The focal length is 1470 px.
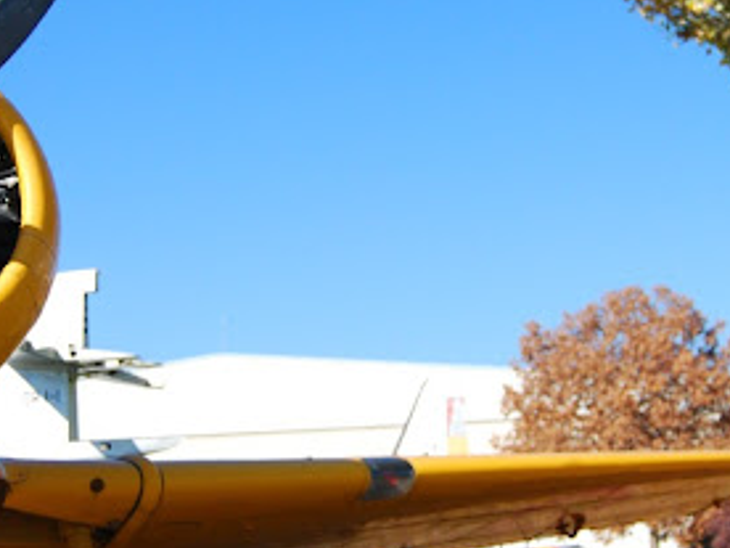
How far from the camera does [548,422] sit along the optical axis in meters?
51.7

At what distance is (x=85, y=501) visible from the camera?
752 centimetres

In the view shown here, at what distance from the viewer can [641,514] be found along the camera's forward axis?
10492 mm

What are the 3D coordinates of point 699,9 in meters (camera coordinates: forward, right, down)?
(13.73, 3.14, -2.48)

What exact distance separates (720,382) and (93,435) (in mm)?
29283

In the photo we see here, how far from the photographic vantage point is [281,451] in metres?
67.6

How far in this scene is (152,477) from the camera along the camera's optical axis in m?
7.71

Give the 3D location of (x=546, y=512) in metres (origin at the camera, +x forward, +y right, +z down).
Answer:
(9.92, 1.21, 1.59)

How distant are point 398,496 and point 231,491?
1.09 metres

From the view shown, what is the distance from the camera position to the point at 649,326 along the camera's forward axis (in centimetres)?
5163

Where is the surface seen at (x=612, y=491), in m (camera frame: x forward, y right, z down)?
(9.72, 1.62, 1.42)

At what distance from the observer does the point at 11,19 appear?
6.52m

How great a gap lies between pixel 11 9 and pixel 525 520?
206 inches

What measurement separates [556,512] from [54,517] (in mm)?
3769

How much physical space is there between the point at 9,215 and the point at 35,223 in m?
0.14

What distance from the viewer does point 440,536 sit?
998cm

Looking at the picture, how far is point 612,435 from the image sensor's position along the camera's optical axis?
49828 millimetres

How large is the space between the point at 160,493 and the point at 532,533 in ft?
11.8
